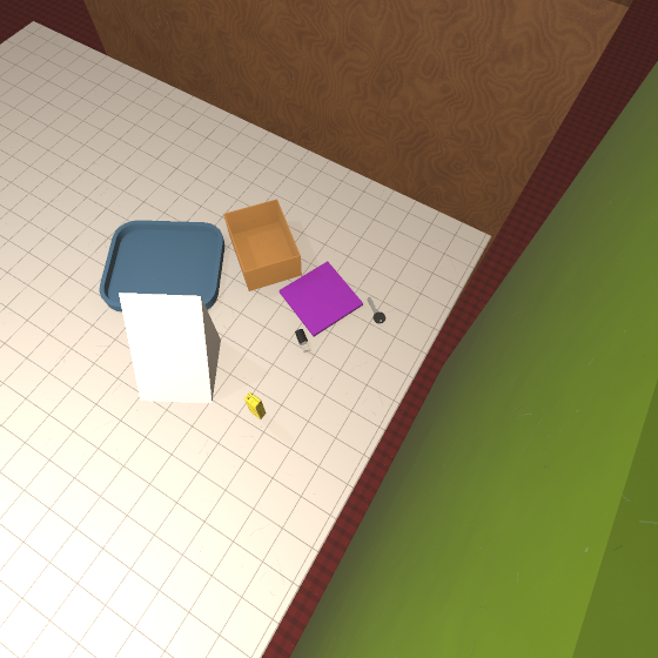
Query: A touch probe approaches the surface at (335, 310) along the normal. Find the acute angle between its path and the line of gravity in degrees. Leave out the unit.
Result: 1
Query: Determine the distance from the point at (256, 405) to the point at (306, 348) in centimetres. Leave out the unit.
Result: 13.6
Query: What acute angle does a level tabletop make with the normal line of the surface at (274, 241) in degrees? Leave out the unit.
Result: 90
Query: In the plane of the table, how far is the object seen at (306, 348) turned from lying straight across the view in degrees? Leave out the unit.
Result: 68
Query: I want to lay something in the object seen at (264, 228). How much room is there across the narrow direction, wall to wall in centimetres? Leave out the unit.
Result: 8.9
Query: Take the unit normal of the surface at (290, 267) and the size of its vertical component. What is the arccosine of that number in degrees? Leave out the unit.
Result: 90
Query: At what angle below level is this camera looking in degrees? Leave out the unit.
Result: 65
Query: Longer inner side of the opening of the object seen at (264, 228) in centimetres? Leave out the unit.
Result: 11.6
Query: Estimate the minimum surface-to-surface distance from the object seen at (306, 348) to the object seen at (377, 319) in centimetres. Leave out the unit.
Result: 11.4
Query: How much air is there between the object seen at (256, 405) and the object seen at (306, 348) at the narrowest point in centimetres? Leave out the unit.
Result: 10.8
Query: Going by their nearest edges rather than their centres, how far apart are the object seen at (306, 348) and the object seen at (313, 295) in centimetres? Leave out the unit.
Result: 0.8
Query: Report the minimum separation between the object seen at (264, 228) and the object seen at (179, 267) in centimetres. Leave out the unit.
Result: 1.2
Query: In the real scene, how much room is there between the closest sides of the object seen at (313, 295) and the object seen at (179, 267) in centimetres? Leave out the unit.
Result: 10.0
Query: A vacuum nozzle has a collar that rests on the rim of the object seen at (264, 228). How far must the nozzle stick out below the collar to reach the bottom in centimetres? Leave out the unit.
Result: 5.7
